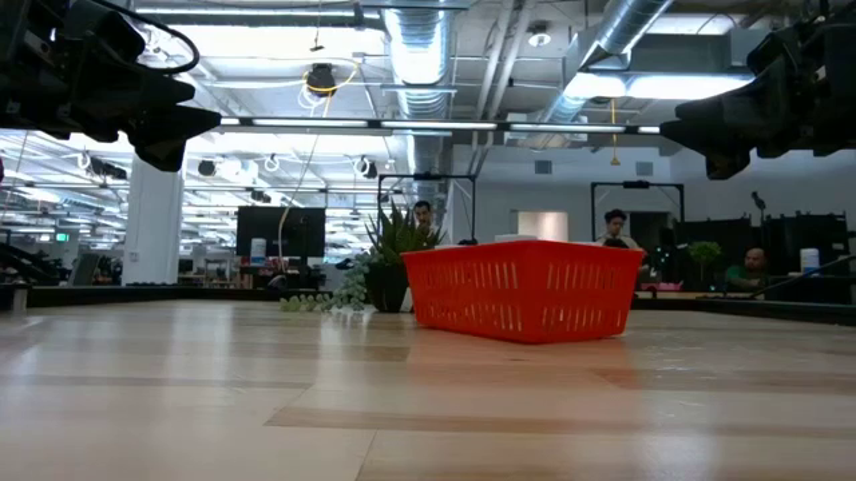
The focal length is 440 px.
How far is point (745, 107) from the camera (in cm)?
36.9
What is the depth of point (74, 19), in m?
0.364
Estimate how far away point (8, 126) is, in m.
0.372
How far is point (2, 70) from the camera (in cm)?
28.0
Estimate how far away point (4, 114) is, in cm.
35.7
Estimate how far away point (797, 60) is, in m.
0.374
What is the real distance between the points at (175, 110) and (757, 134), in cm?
50.4
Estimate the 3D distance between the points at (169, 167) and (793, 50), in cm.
58.6
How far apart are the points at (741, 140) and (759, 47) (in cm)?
8.6
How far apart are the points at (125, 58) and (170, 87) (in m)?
0.104
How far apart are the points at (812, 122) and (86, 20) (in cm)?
57.9
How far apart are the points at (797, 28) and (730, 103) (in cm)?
9.2
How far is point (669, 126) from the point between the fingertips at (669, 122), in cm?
1.9
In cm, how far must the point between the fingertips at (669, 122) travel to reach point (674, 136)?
2.2
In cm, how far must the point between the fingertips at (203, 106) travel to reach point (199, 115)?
2.5
